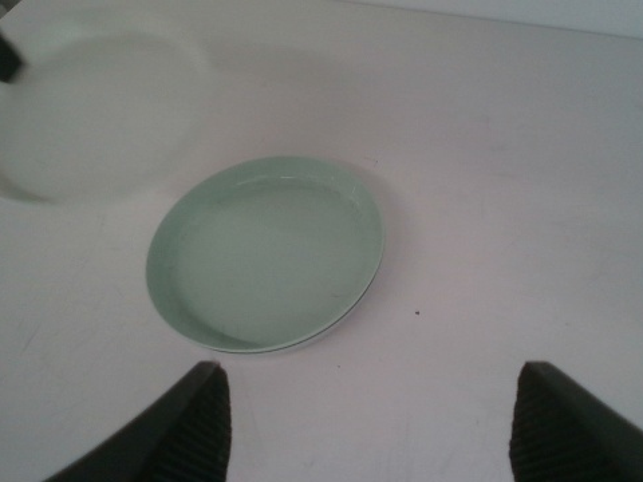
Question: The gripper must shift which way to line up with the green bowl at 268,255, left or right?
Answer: left

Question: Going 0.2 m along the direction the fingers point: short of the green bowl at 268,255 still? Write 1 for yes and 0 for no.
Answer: 1

